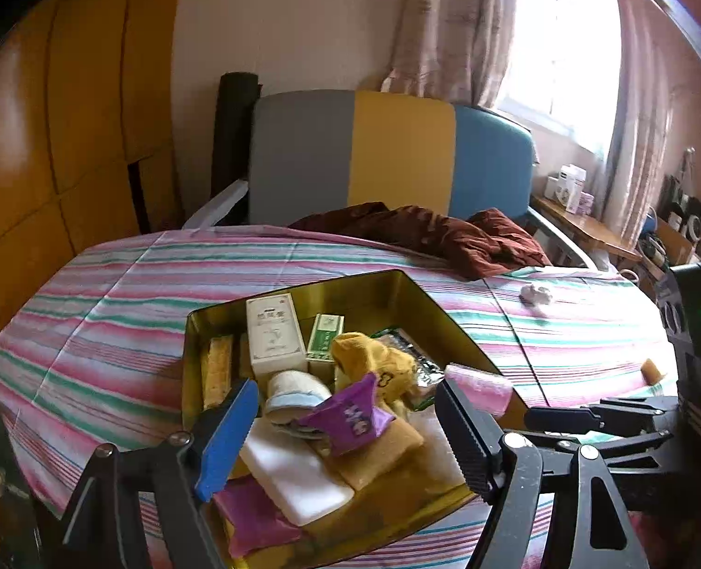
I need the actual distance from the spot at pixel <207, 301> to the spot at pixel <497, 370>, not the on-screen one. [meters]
About 0.384 metres.

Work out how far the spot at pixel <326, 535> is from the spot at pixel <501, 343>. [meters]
About 0.317 metres, straight-line.

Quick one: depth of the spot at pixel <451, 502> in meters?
0.176 metres or so.

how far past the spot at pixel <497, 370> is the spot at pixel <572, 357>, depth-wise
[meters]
By about 0.094 metres.

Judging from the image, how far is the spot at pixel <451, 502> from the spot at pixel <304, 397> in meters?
Best guess: 0.155 metres.

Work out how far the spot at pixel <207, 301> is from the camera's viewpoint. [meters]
The camera is 0.383 metres from the spot at pixel <207, 301>.

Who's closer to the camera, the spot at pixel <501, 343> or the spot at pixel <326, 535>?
the spot at pixel <326, 535>

